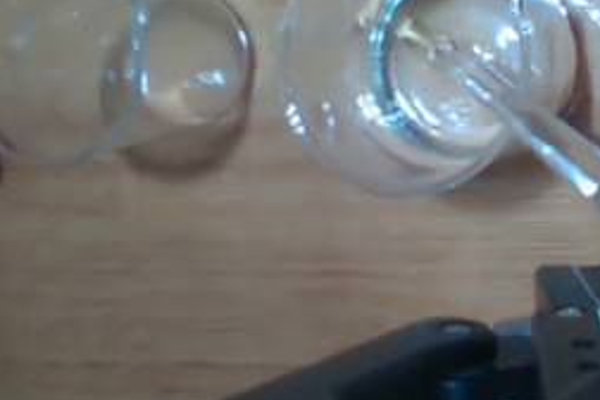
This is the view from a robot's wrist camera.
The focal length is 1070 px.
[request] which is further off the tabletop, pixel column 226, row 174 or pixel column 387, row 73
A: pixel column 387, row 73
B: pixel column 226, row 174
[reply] A
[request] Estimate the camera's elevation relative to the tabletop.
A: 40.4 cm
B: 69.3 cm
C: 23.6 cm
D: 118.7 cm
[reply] A
